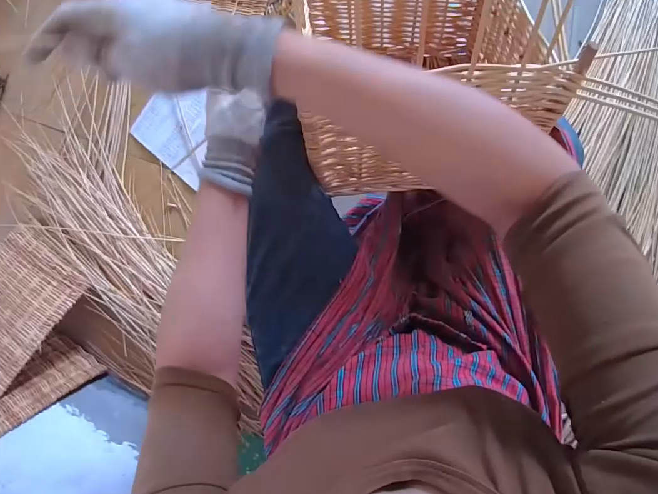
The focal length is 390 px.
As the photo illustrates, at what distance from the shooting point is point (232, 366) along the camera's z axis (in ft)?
1.23

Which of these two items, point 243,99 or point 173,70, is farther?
point 243,99

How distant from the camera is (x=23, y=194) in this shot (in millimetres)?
826

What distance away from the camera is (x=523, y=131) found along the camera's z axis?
0.657ft

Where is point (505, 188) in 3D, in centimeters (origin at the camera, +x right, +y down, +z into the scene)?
(11.2, -3.6, 22.3)

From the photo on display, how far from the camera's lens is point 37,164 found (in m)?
0.83

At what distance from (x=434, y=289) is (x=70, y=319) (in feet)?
3.06

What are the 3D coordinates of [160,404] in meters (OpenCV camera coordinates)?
(-0.155, 0.150, 0.314)

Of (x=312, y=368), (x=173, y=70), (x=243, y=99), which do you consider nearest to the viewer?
(x=173, y=70)

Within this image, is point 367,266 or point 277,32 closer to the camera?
point 277,32

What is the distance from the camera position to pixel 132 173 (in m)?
0.84

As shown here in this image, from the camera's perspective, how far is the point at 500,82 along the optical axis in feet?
1.13

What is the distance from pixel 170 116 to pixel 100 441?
773 millimetres

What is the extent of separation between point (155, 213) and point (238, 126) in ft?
1.98

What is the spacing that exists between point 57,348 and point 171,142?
634mm

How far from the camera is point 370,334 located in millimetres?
478

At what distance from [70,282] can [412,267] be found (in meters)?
0.78

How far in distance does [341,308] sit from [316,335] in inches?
1.80

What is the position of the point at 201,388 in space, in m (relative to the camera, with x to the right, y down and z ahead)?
(-0.120, 0.137, 0.338)

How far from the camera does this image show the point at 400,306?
0.54m

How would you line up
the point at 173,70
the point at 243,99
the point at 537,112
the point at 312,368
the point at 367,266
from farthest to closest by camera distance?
the point at 367,266 → the point at 312,368 → the point at 537,112 → the point at 243,99 → the point at 173,70

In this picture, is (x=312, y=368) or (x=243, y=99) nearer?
(x=243, y=99)

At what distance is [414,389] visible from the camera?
38.4cm
